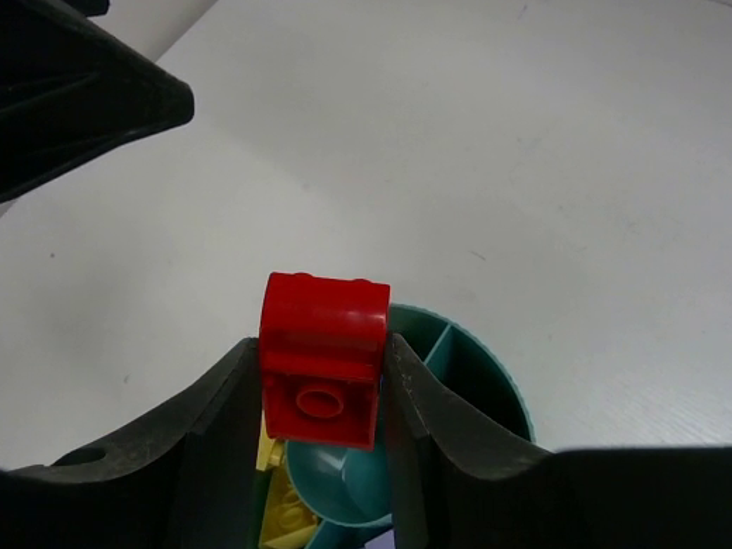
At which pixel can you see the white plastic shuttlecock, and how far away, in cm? not found
camera to the red lego at (324, 354) distance pls
I need it in cm. Just the number. 14.1
